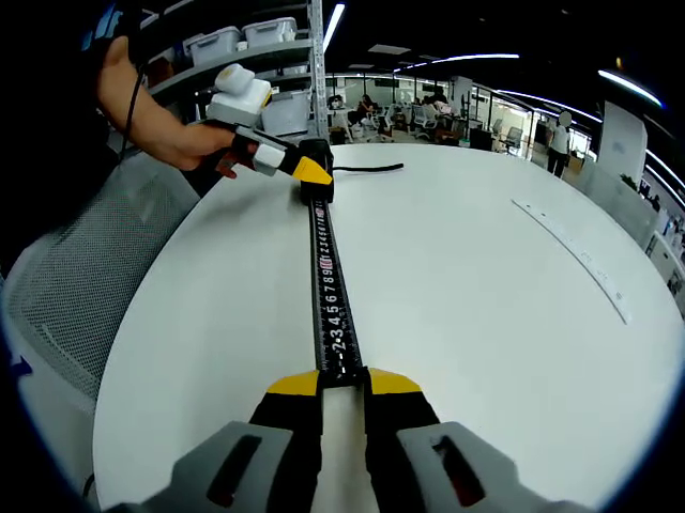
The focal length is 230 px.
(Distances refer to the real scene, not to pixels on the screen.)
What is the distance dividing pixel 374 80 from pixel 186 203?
6.443m

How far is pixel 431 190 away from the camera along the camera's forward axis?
0.334 metres

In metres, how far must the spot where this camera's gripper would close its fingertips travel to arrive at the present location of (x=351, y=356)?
0.009

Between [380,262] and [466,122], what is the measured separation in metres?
5.337

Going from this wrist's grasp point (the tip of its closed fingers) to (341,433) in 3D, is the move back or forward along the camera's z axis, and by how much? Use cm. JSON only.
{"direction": "back", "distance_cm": 2.7}

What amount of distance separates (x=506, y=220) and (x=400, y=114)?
566.1 cm

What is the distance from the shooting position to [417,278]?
7.39 inches

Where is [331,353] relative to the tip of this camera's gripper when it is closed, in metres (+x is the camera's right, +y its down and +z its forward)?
(-0.013, -0.010, -0.001)

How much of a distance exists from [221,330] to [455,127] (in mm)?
5346

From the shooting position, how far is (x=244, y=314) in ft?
0.537

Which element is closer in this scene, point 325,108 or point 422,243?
point 422,243

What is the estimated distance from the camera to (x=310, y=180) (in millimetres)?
252

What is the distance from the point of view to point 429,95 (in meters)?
4.537

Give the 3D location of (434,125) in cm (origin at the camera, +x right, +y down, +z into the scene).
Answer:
(191.7, -306.0, 404.7)

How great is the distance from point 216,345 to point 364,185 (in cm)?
31.0

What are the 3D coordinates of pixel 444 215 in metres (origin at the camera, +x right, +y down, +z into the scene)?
(0.128, -0.064, 0.272)

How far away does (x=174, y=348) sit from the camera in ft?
0.438

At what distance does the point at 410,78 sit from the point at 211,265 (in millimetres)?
6809

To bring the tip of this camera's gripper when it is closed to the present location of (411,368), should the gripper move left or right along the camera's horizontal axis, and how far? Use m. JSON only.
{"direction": "right", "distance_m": 0.036}

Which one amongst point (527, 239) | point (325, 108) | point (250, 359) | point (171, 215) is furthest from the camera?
point (325, 108)

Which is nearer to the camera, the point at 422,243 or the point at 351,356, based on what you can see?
the point at 351,356

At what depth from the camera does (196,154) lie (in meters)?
0.204

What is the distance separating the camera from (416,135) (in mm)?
4418

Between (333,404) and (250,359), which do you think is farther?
(250,359)

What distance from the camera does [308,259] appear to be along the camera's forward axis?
0.214 m

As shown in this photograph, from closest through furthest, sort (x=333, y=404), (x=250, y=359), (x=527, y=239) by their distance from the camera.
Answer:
(x=333, y=404) → (x=250, y=359) → (x=527, y=239)

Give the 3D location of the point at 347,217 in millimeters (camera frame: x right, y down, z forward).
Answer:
(0, -57, 272)
